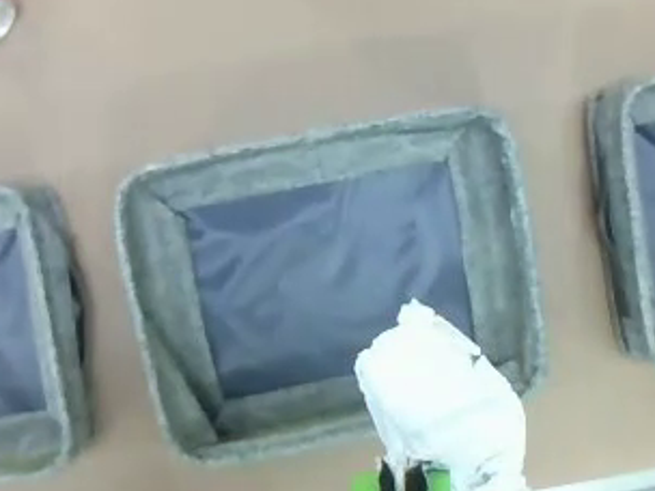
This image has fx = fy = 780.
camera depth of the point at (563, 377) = 62.2 cm.
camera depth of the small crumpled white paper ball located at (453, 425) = 13.9 cm.
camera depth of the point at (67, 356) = 57.0 cm.
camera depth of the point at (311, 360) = 61.8 cm.
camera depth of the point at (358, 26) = 60.9 cm.
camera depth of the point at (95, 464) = 62.9 cm.
